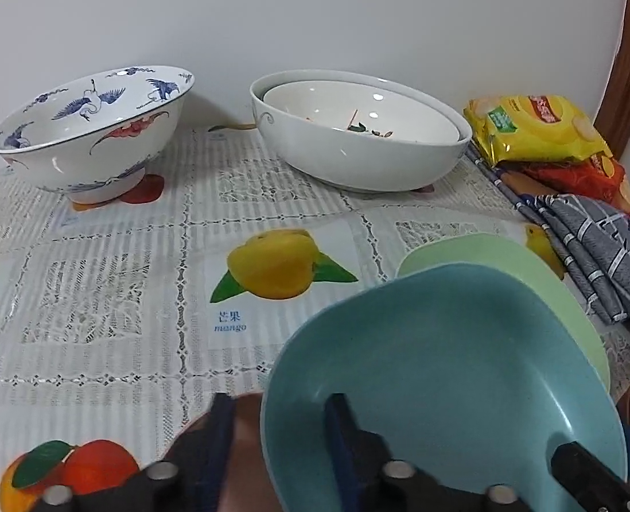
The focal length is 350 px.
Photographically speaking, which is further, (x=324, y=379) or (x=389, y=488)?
(x=324, y=379)

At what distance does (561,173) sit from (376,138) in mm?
313

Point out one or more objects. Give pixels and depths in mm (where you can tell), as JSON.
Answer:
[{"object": "lace-patterned tablecloth", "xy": [101, 289]}, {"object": "footed porcelain crane bowl", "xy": [89, 140], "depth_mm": 181}]

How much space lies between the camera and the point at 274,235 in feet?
0.756

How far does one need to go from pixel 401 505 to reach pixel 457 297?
0.095 m

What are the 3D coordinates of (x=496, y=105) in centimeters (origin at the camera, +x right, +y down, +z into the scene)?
(22.3, -19.1, 36.4)

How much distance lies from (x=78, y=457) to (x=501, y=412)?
0.190 metres

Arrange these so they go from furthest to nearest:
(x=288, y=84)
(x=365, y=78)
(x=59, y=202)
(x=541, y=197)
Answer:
(x=365, y=78), (x=288, y=84), (x=541, y=197), (x=59, y=202)

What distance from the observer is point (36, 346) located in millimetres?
150

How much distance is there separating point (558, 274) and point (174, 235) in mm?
323

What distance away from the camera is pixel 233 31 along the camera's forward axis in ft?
1.012

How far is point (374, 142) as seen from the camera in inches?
8.72

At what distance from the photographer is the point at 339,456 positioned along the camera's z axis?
0.271ft

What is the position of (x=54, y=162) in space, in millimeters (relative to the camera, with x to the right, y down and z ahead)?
(-165, -70, 178)

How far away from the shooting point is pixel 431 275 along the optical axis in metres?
0.136

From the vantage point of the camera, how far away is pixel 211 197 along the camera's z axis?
0.264 m

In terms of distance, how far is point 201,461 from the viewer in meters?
0.072

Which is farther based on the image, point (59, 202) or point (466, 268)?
point (59, 202)
